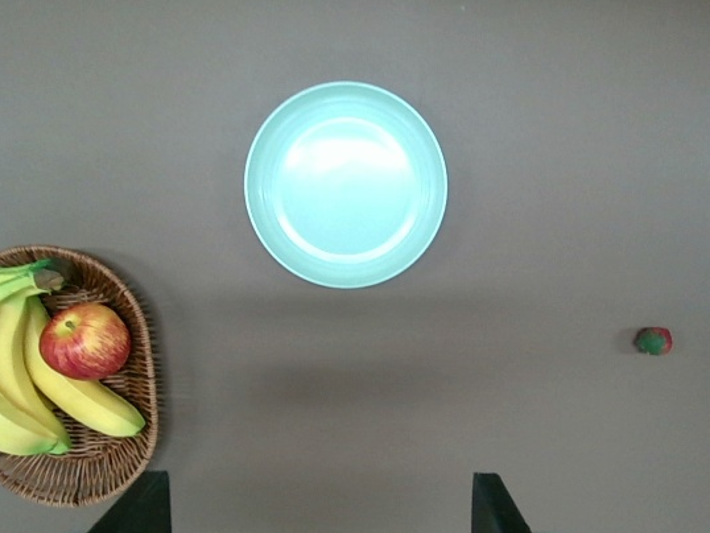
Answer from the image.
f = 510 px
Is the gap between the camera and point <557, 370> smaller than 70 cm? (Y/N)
Y

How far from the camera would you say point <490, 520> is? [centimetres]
12.5 cm

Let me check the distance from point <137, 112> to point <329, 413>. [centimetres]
37.1 cm

